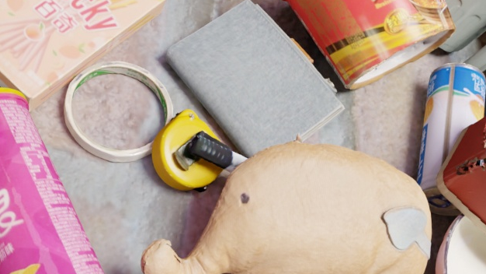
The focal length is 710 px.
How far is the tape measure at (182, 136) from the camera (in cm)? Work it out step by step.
Edge pixels: (186, 109), (186, 191)
Real size ≈ 6.4 cm
Size in the image = 191 - 109 = 82 px
Distance from the camera = focal length × real size / size in the image = 710 × 6.4 / 82 = 55.4 cm
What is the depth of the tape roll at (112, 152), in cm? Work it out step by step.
Edge pixels: (63, 112), (174, 112)
Real size ≈ 9.0 cm
Size in the image = 174 - 63 = 111 px
Distance from the camera = focal length × real size / size in the image = 710 × 9.0 / 111 = 57.6 cm
